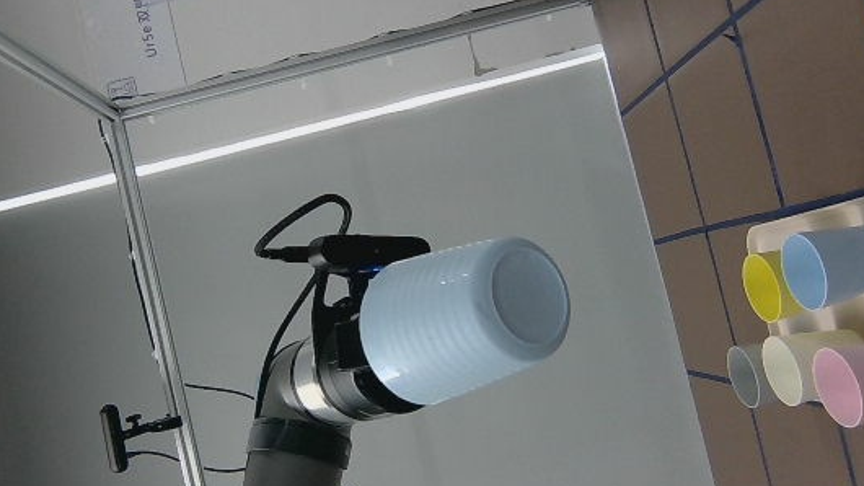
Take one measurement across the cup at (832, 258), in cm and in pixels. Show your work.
True size ~ 6.5 cm
Edge pixels: (830, 231), (837, 300)
Size in the image = sqrt((837 - 830)**2 + (300 - 231)**2) = 69 px
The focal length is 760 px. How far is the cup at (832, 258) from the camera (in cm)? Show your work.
Distance from the camera = focal length * true size / size in the image = 760 * 6.5 / 69 = 71.6 cm
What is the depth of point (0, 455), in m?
2.59
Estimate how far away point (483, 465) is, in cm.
250.6
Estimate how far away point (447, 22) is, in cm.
141.0
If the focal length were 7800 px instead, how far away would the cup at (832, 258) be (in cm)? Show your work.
Distance from the camera = focal length * true size / size in the image = 7800 * 6.5 / 69 = 734.8 cm
